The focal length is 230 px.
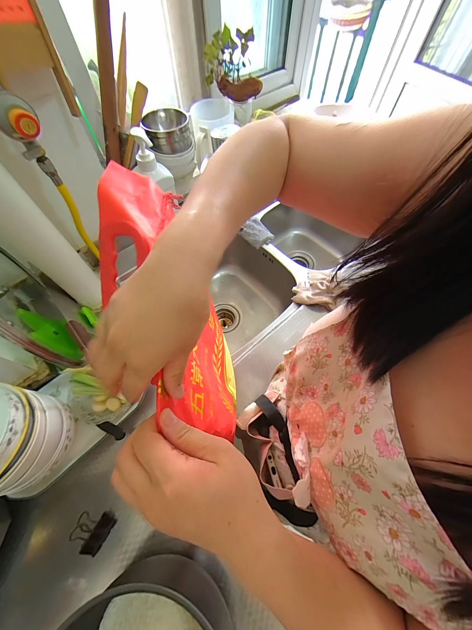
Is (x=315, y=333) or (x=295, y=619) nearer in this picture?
(x=295, y=619)

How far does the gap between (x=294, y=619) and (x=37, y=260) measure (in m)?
0.609

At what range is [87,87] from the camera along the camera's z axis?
531 mm

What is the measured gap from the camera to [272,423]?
41.4 cm

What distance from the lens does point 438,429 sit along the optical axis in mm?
164

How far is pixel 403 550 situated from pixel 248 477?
11.9 cm

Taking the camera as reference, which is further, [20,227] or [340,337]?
[20,227]

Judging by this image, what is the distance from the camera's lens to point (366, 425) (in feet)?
0.606

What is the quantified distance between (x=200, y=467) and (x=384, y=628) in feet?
0.637

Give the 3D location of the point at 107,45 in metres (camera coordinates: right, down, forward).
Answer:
(-0.265, -0.558, 0.485)

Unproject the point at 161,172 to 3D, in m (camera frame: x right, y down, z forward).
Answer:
(-0.170, -0.325, 0.534)

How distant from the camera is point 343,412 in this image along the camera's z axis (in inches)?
8.94

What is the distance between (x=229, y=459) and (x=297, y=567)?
3.36 inches

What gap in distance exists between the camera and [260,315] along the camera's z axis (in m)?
0.827

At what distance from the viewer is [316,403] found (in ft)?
0.864

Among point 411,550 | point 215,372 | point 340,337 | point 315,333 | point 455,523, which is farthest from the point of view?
point 215,372

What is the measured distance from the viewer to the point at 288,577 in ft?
0.540

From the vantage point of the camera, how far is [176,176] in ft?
2.115

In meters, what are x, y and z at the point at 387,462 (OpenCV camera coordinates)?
(0.105, 0.102, 0.162)

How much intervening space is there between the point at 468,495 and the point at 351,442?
0.069 metres

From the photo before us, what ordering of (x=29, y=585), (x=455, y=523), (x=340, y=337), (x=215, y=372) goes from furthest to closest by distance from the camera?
1. (x=29, y=585)
2. (x=215, y=372)
3. (x=340, y=337)
4. (x=455, y=523)

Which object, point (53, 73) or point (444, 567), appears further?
point (53, 73)

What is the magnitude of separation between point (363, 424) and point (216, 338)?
0.246m
